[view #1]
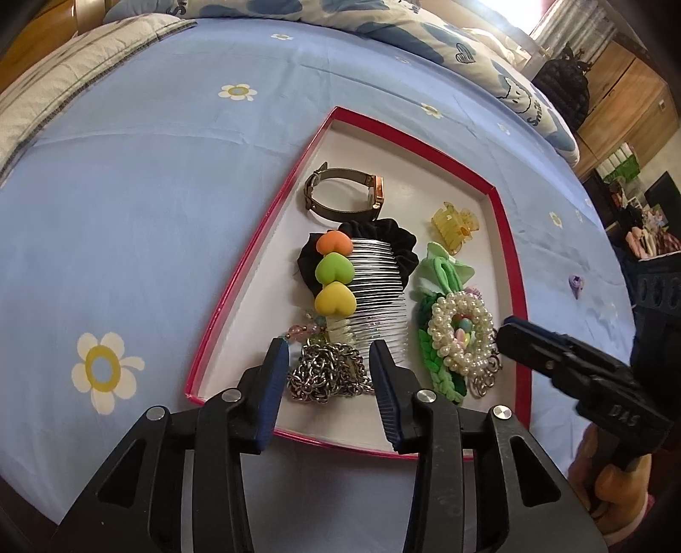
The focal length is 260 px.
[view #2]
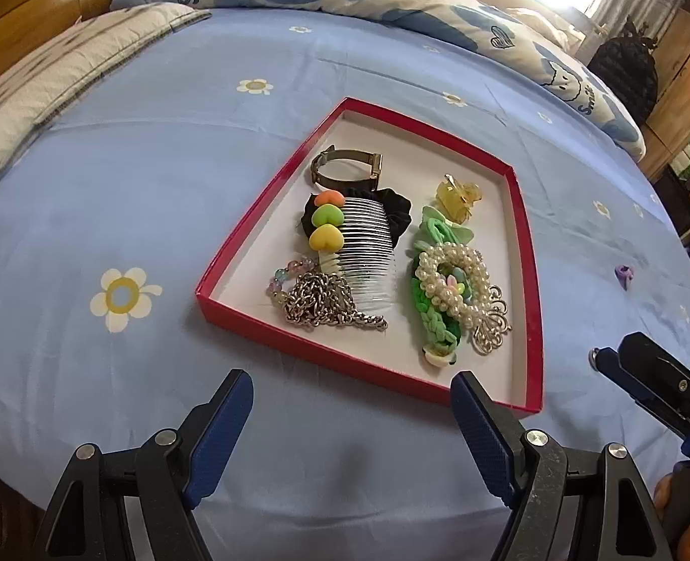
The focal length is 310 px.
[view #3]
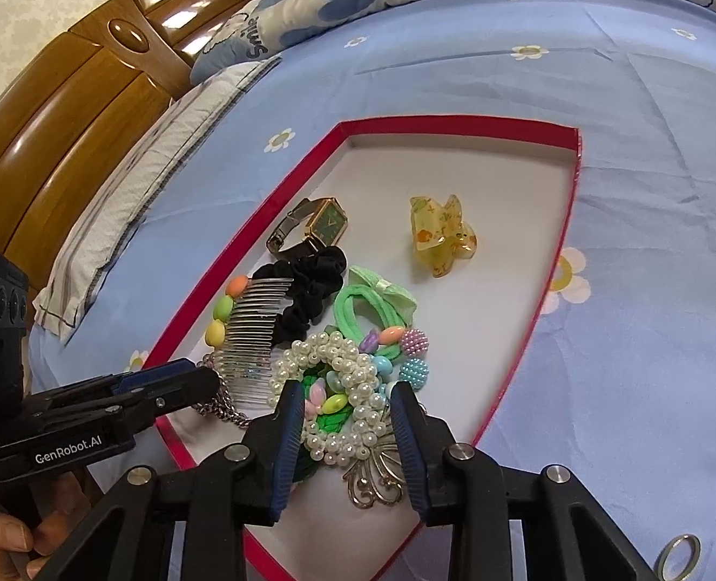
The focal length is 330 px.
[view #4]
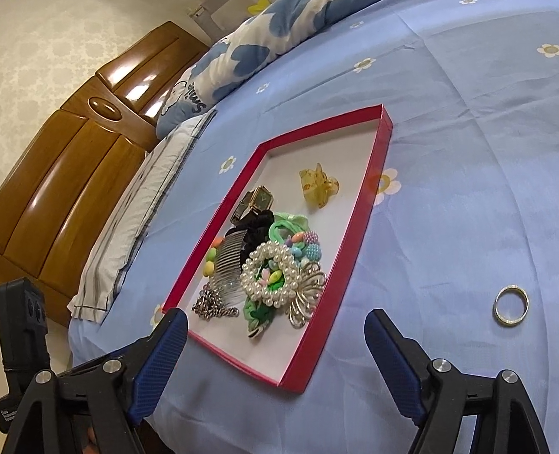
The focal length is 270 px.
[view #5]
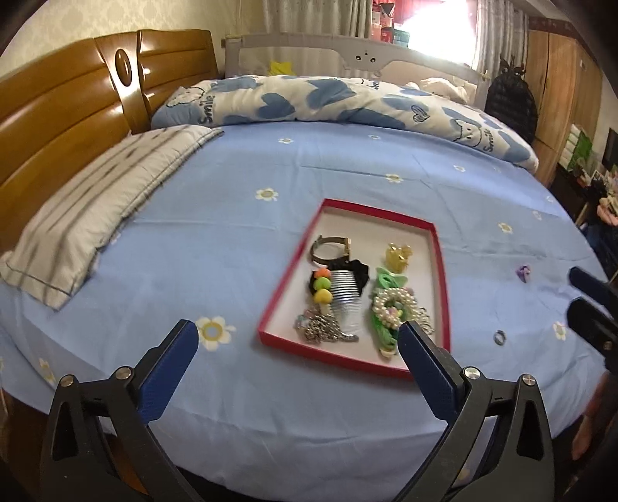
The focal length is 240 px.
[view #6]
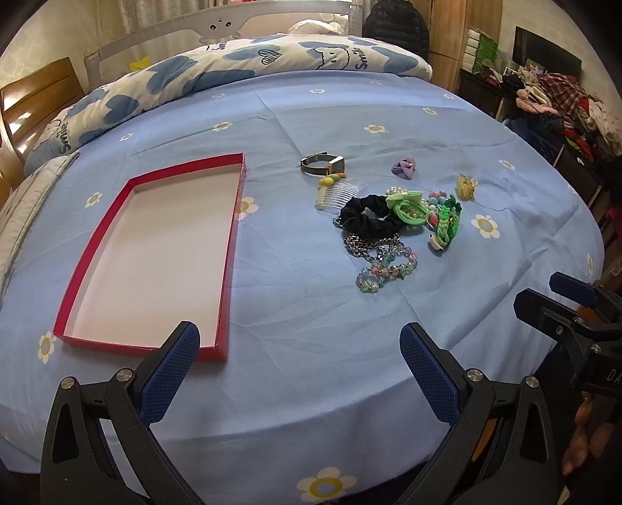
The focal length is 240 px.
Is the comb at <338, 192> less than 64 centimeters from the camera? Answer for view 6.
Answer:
Yes
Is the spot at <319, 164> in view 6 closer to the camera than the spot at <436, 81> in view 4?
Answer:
No
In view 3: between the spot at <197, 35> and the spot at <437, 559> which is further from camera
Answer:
The spot at <197, 35>
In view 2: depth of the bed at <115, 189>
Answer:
Roughly 20.1 centimeters
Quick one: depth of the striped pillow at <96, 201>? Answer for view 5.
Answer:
Roughly 35.7 centimeters
